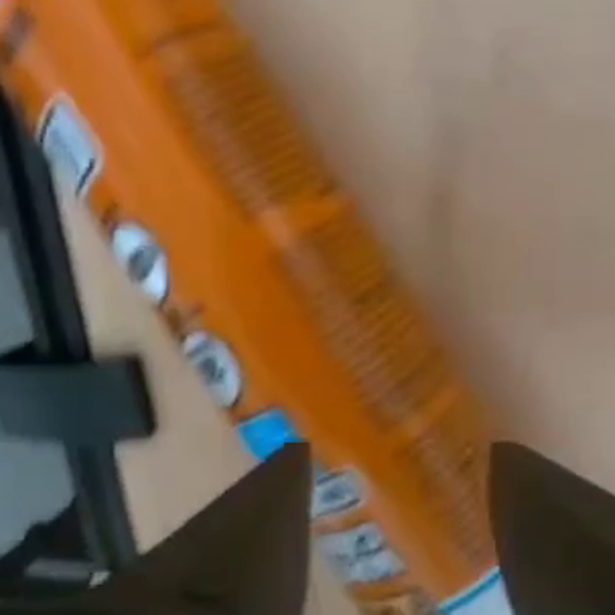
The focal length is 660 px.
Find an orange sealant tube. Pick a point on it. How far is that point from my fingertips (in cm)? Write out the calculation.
Where the fingertips would meet: pixel (407, 468), depth ≈ 10.9 cm
Orange sealant tube: pixel (130, 76), depth ≈ 11.4 cm
Ahead = object depth - fingertip depth = 11.4 - 10.9 = 0.5 cm
Right of the fingertips ≈ -4.8 cm
Down from the fingertips ≈ -6.7 cm
Distance = sqrt(ahead^2 + right^2 + down^2) = sqrt(0.5^2 + (-4.8)^2 + (-6.7)^2) = 8.3 cm
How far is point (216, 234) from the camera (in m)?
0.119
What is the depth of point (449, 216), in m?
0.152
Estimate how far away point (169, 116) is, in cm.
11.7
